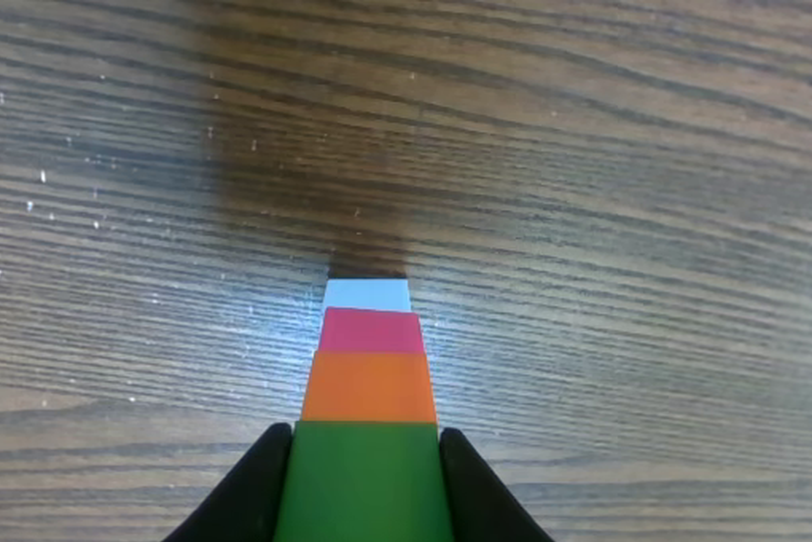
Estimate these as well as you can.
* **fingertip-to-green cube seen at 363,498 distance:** 21 mm
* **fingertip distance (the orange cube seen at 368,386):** 13 mm
